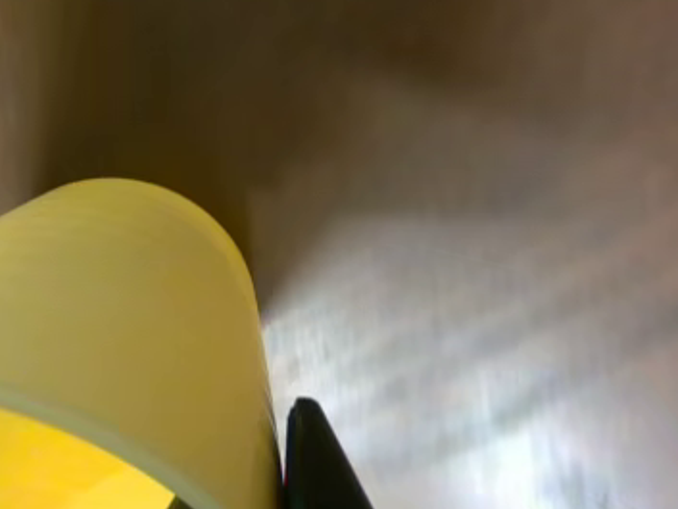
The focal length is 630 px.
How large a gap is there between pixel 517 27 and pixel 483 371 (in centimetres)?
7.2

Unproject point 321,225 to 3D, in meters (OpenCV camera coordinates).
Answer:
(-0.004, -0.006, 0.134)

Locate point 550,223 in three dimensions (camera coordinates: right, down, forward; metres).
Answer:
(0.042, -0.006, 0.130)

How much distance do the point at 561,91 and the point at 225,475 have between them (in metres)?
0.093

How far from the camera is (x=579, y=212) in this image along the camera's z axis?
0.421 ft

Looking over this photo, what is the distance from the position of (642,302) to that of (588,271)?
12mm

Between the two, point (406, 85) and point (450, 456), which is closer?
point (406, 85)

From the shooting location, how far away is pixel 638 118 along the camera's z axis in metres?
0.121

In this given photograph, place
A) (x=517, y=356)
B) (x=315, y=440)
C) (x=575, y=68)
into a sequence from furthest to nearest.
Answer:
(x=517, y=356)
(x=575, y=68)
(x=315, y=440)

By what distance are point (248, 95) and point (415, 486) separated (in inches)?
3.92

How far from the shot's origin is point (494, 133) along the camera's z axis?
124 mm

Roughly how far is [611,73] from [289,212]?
0.067m

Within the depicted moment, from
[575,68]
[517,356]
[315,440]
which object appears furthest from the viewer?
[517,356]

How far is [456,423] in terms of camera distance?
147 millimetres

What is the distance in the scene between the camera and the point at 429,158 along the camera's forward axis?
12.7 centimetres

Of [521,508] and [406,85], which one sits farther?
[521,508]

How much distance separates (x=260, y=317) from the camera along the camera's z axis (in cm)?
14.2

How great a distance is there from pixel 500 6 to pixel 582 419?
0.089 metres

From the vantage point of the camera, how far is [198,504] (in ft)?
0.208

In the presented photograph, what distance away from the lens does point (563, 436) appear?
0.146 metres

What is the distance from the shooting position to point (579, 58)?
11.9 centimetres

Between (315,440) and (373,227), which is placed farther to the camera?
(373,227)

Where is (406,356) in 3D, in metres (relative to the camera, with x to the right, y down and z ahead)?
(0.014, 0.023, 0.143)
